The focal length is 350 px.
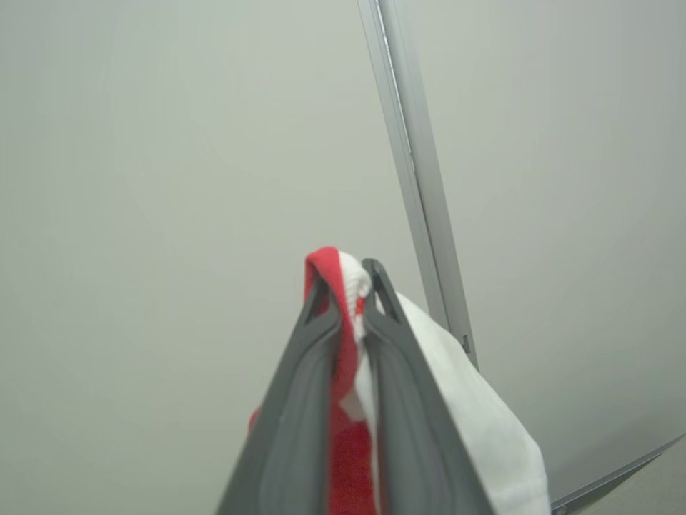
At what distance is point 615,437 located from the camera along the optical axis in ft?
2.320

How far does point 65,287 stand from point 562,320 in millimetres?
798

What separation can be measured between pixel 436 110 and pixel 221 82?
1.049 feet

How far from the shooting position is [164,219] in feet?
1.572

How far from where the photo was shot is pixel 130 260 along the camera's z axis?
47.5 centimetres

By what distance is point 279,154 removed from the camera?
1.652ft

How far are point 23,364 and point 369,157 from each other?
1.792ft

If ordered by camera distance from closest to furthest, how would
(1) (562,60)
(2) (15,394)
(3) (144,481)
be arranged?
1. (2) (15,394)
2. (3) (144,481)
3. (1) (562,60)

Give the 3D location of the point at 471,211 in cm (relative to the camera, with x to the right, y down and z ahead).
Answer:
(21.6, -7.7, 57.3)

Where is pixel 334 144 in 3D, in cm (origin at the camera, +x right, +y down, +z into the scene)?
(-1.2, -17.0, 51.9)

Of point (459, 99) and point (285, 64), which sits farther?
point (459, 99)

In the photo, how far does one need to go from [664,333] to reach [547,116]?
0.545 metres

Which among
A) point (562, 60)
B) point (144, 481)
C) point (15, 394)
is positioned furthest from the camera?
point (562, 60)

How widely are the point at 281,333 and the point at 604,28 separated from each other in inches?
29.78

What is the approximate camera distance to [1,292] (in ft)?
1.455

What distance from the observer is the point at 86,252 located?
0.462 meters

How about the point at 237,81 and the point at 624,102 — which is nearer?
the point at 237,81

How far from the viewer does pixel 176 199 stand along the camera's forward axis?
0.480m

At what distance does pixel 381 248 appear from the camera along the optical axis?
55.1 cm

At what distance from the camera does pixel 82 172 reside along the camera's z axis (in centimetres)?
45.1

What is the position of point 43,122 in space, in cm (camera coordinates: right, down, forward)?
(-37.5, -16.9, 43.5)

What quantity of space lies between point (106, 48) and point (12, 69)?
11.4 cm

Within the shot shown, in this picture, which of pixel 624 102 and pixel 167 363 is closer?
pixel 167 363
